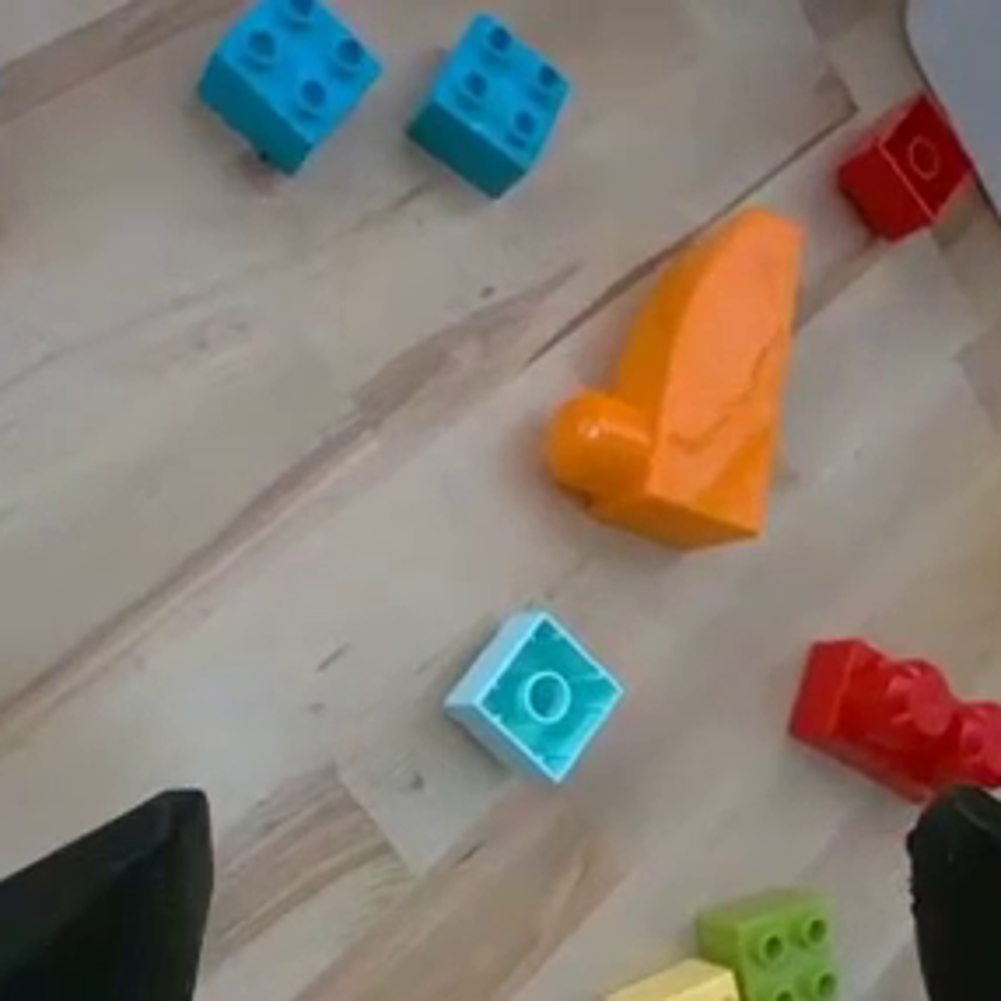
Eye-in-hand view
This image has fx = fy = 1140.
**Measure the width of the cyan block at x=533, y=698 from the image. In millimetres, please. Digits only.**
36

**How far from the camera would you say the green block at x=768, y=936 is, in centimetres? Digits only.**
31.5

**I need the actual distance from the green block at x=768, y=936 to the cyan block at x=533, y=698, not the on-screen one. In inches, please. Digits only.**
3.8

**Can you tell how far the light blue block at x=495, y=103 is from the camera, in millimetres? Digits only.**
299

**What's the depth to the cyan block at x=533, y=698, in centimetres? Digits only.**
29.8

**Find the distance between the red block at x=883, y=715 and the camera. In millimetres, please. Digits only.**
330

